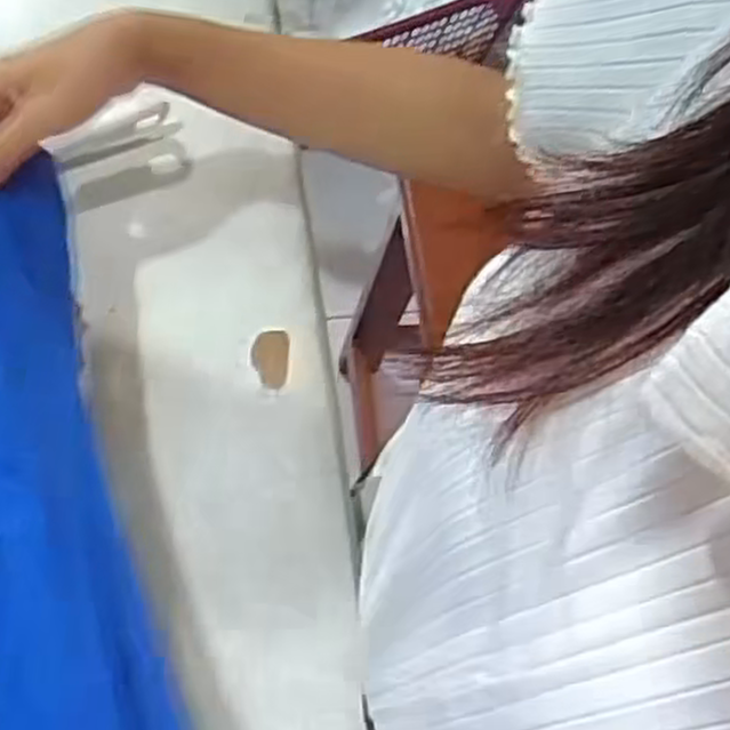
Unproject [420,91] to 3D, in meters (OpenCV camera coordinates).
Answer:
(0.026, -0.132, 0.434)

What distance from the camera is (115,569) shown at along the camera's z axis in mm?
450

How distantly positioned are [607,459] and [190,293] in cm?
32.7

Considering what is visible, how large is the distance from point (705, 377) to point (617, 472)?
0.045 meters

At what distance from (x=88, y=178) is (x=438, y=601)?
0.362m

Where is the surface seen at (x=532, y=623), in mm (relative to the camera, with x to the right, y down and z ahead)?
(43, 68, 257)

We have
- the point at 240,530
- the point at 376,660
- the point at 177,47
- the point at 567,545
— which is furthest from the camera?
the point at 240,530

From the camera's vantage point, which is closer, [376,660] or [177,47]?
[376,660]

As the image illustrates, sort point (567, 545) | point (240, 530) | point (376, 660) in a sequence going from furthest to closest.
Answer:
1. point (240, 530)
2. point (376, 660)
3. point (567, 545)

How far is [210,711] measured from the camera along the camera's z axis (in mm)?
450

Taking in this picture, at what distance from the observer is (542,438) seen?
0.254 meters

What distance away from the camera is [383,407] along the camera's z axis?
1274mm

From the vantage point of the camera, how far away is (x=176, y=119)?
0.558 meters

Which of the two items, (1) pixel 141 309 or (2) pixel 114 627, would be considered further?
(1) pixel 141 309

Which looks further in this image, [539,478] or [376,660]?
[376,660]

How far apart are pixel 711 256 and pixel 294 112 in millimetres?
256

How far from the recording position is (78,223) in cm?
52.7

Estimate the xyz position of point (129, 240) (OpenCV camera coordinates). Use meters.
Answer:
(-0.144, -0.076, 0.534)

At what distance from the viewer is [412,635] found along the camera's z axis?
1.065 ft

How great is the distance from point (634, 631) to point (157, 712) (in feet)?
0.935

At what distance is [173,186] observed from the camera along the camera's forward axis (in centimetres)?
55.5

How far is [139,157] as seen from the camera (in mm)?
551

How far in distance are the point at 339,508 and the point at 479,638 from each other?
22.4 cm
